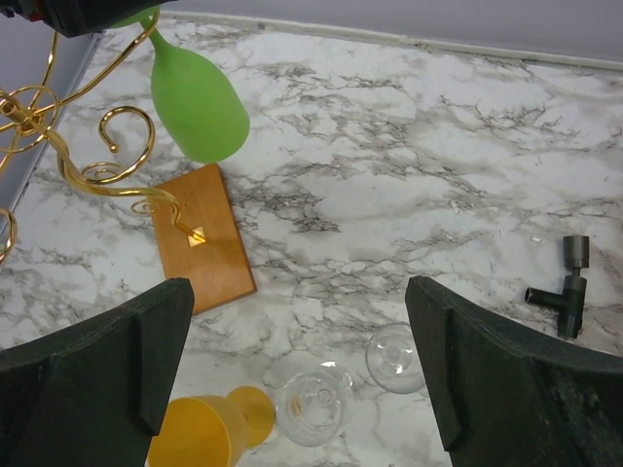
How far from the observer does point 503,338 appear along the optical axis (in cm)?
8.3

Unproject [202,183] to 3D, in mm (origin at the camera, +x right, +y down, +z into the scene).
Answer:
(-169, -80, 582)

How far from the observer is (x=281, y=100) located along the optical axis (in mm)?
627

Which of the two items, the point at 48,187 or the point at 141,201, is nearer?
the point at 141,201

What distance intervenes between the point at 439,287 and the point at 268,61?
2.054 ft

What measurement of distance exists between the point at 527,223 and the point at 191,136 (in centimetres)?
43.8

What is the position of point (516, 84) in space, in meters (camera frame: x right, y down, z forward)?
(0.306, -0.229, 0.572)

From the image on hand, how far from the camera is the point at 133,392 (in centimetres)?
10.1

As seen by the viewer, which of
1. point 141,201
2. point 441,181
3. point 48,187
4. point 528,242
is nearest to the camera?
point 528,242

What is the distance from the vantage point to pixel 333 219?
55.6cm

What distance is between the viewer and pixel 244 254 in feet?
1.79

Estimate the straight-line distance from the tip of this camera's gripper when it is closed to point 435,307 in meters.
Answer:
0.06

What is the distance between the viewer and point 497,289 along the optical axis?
19.49 inches

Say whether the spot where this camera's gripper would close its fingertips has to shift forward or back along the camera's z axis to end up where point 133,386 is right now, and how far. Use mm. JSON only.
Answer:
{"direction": "back", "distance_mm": 48}

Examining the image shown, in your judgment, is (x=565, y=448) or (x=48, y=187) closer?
(x=565, y=448)

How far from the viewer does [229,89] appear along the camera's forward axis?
0.36 metres

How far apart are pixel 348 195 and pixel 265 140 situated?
0.16m

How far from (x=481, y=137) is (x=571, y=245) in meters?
0.19

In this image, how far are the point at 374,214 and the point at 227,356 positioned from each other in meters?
0.28

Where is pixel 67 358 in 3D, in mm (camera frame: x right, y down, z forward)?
(-49, 24, 75)

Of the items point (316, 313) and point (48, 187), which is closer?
point (316, 313)

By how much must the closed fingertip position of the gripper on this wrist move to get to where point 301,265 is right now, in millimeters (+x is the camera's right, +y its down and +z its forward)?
(-12, 22, 395)

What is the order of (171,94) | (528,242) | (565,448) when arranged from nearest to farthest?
(565,448) < (171,94) < (528,242)

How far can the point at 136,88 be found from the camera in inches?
26.84

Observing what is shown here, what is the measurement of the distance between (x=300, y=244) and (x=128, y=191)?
0.24m

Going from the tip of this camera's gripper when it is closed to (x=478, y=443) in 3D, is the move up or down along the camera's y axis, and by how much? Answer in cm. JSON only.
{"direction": "down", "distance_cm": 2.8}

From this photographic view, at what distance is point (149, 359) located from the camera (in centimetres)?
11.0
